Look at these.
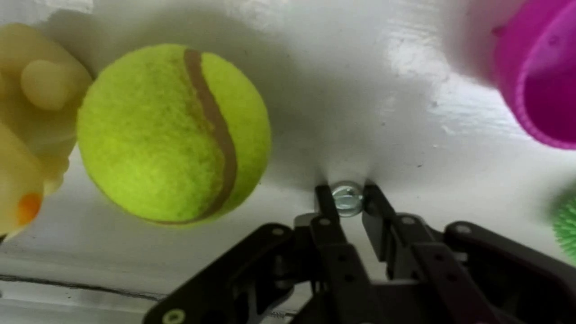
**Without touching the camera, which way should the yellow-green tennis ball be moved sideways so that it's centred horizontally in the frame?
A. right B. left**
A

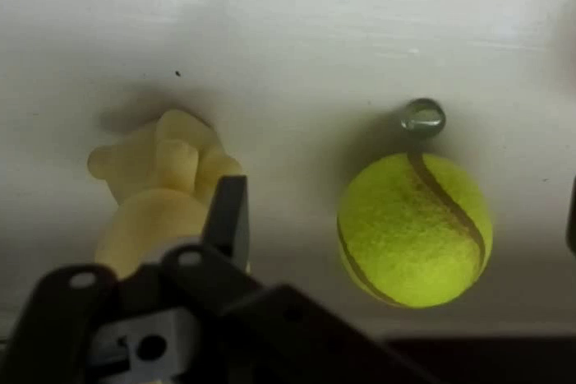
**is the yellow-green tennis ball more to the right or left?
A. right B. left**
A

